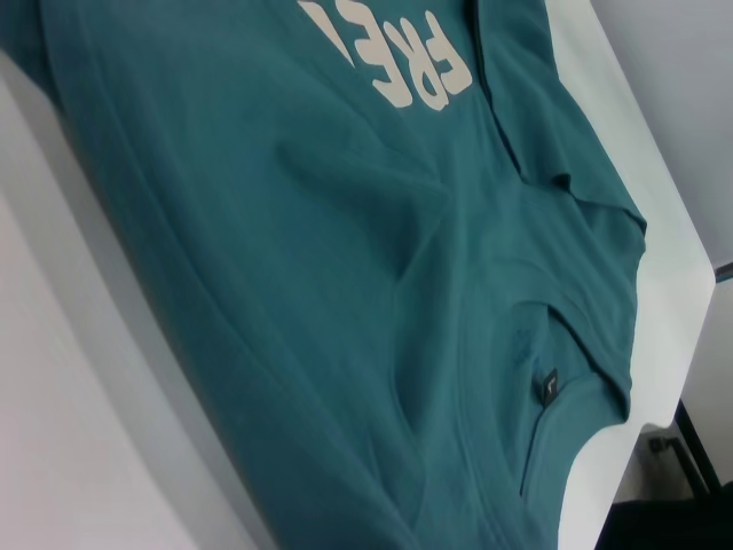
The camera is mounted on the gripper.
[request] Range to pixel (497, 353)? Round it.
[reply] 30 centimeters.
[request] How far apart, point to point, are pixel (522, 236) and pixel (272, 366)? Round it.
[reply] 23 centimeters.
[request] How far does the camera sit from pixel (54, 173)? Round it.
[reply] 17 centimeters.
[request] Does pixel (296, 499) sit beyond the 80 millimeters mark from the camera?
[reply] Yep.
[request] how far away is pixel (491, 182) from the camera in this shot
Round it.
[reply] 38 centimeters.
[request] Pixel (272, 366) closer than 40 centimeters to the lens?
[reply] Yep.
